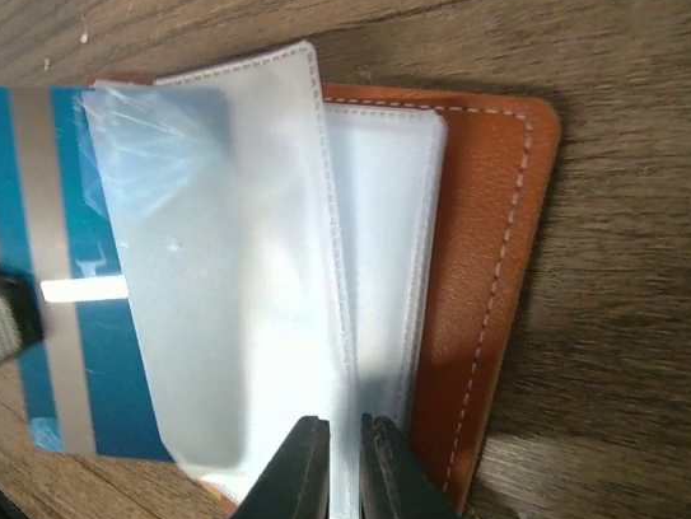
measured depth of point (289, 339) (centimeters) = 10.0
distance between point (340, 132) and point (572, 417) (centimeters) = 6.4
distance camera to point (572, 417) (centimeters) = 8.0
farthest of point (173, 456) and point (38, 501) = point (38, 501)
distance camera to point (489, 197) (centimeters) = 8.4
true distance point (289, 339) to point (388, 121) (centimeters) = 4.6
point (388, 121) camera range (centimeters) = 9.0
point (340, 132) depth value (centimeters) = 9.4
